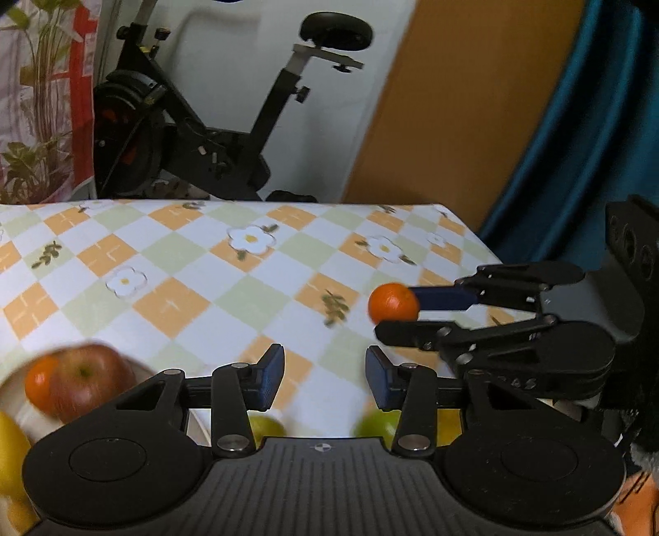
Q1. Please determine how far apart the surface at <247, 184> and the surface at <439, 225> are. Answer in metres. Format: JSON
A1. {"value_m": 0.668}

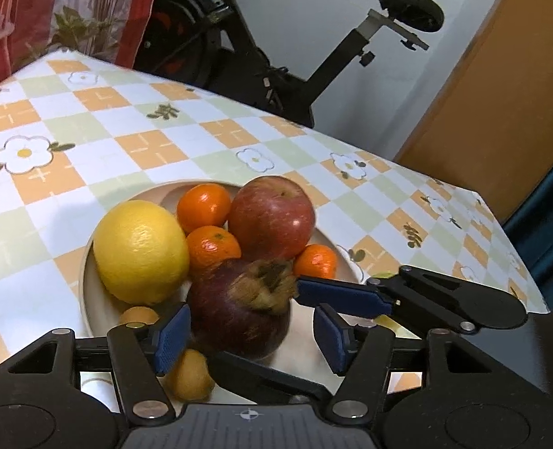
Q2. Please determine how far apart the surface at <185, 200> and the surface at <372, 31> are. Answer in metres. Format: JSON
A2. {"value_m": 0.885}

